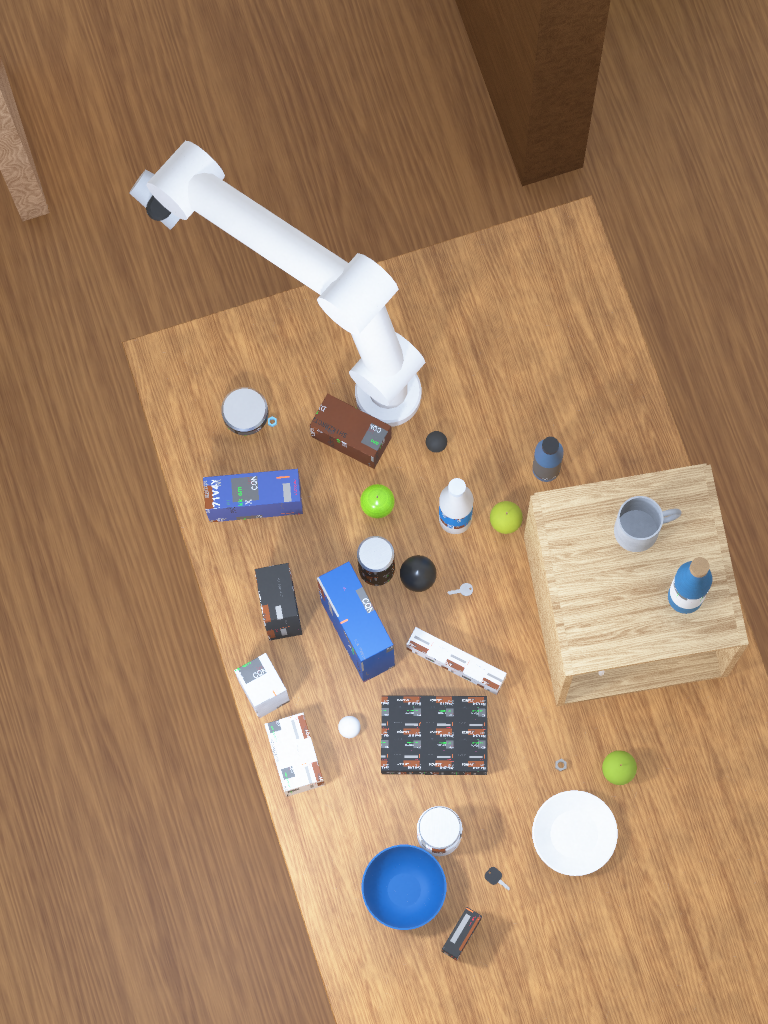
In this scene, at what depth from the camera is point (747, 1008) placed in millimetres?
4421

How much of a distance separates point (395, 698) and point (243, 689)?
271 mm

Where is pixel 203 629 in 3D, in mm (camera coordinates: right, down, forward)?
(-386, 251, 5449)

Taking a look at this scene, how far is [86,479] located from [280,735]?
4.092 ft

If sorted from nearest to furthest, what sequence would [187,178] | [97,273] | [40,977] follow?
[187,178]
[40,977]
[97,273]

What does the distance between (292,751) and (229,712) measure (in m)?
0.955

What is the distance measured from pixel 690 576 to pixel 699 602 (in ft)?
0.414

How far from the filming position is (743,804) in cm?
450.6

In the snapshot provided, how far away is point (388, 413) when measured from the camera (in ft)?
15.262

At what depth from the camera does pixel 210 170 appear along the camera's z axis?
4391 millimetres

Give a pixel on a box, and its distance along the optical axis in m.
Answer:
(278, 601), 4.428 m

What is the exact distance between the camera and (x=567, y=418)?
4.681 meters

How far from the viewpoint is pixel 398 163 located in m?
5.698

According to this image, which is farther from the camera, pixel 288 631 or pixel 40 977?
pixel 40 977

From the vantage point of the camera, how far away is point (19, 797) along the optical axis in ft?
17.612

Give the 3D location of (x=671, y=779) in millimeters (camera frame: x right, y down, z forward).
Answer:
(510, 475, 4518)

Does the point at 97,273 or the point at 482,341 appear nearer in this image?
the point at 482,341

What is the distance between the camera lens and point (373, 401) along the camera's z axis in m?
4.651
